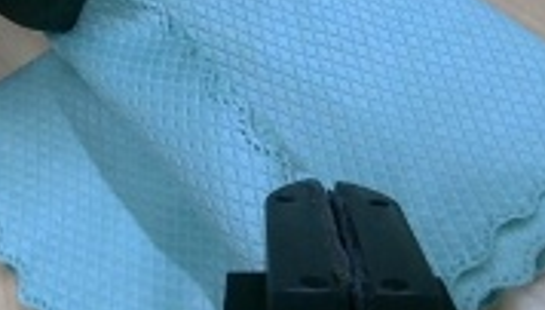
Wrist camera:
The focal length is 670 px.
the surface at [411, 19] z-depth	6.3 inches
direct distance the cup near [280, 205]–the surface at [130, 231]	Cup not visible
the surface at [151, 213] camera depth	5.6 inches
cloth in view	Yes
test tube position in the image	No test tube in this image
